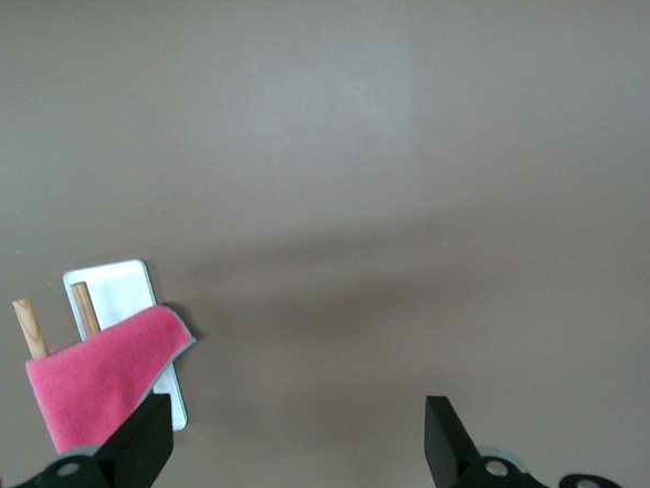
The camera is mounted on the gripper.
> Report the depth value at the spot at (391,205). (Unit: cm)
That's 52.7cm.
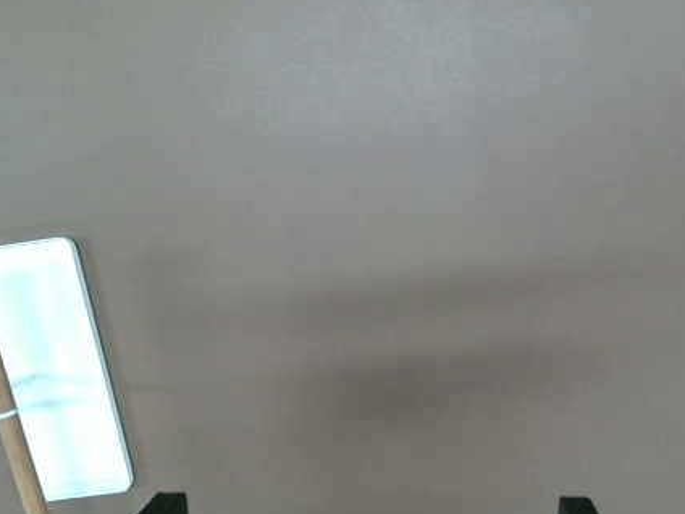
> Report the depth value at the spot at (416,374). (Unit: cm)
That's 55.7cm.
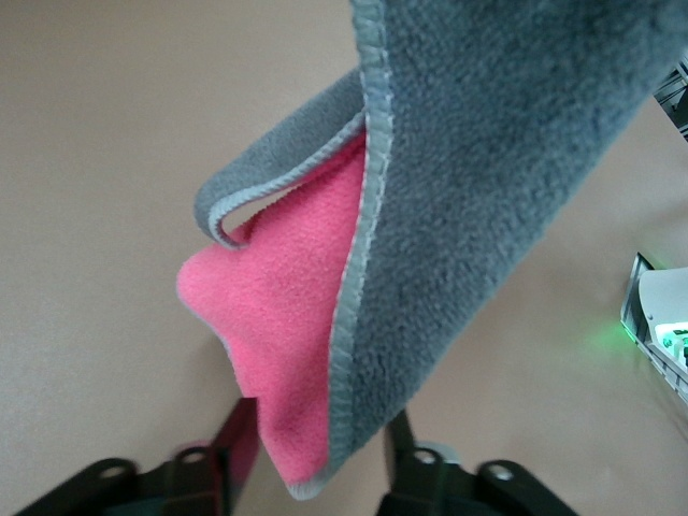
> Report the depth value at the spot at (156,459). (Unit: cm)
That's 31.6cm.
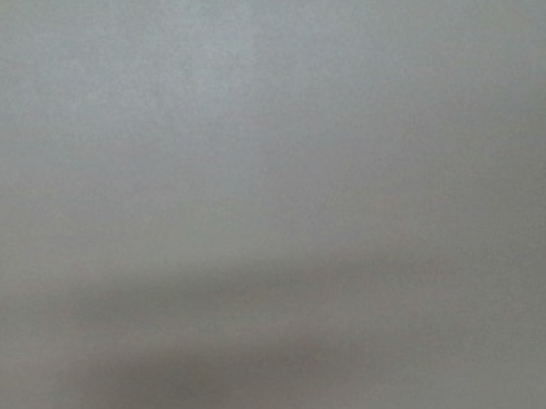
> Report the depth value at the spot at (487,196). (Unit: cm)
That's 55.5cm.
